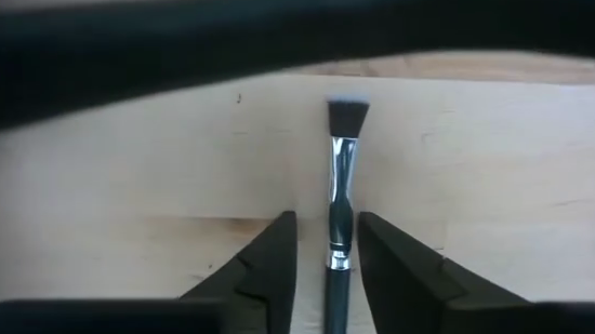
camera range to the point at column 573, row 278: 10.8 cm
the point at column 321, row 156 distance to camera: 9.9 cm
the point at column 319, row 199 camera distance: 10.2 cm
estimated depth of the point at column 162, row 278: 10.8 cm
